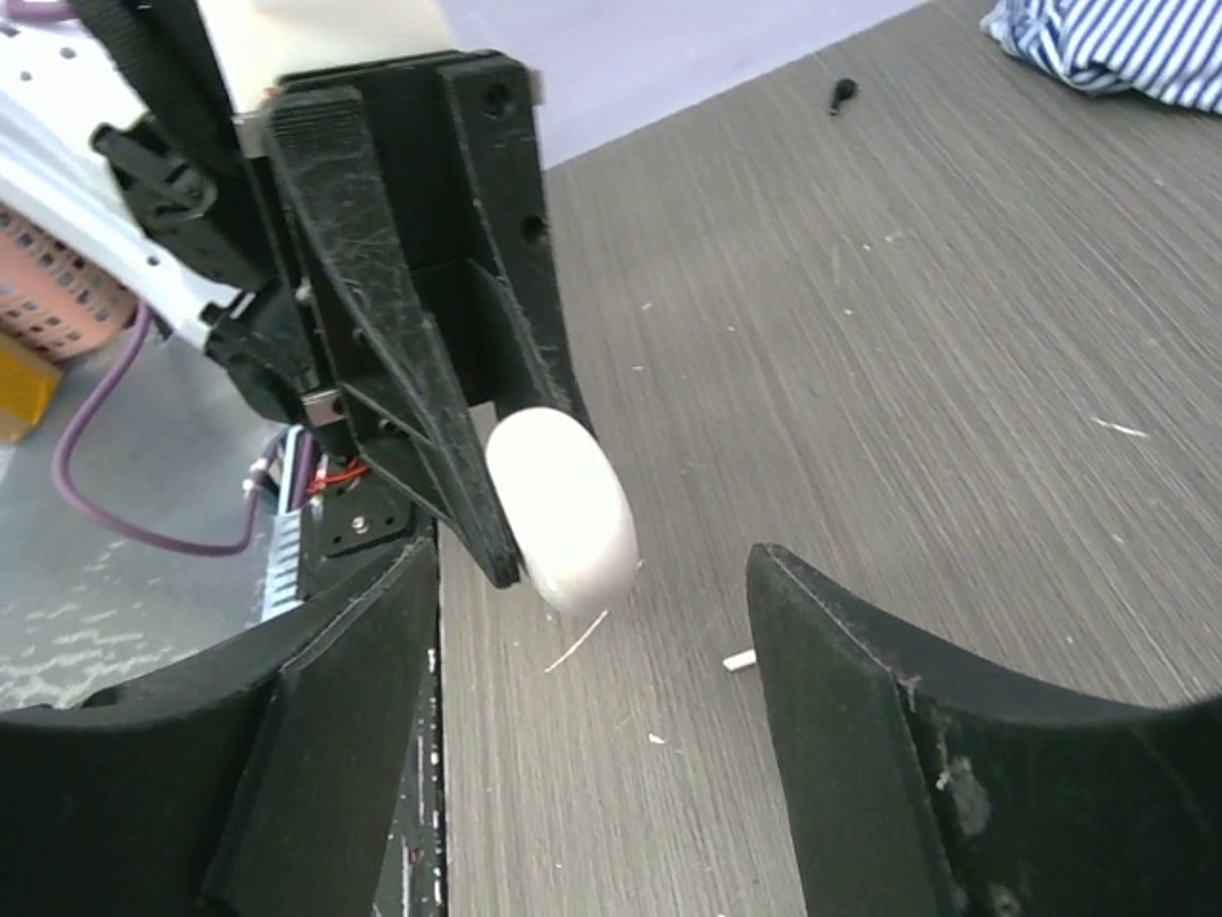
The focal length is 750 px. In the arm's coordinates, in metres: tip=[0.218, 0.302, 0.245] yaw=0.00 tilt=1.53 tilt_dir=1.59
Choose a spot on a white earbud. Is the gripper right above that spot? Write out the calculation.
White earbud: pixel (554, 476)
Going straight down, the gripper lands at: (598, 569)
Offset right in the image ≈ -0.005 m
Offset up in the image ≈ 0.017 m
Image right, in the arm's axes = (cos(yaw), sin(yaw)) = (cos(0.00), sin(0.00)) = (1.000, 0.000)
Image up, in the arm's axes = (-sin(yaw), cos(yaw)) = (0.000, 1.000)
Move = offset right × image right + offset up × image up = -0.005 × (1.000, 0.000) + 0.017 × (0.000, 1.000) = (-0.005, 0.017) m
Goal = tip + move = (0.218, 0.302) + (-0.005, 0.017) = (0.213, 0.319) m
Length of the move = √((-0.005)² + 0.017²) = 0.018 m
Lined up (within 0.02 m)? 0.018 < 0.02, so yes
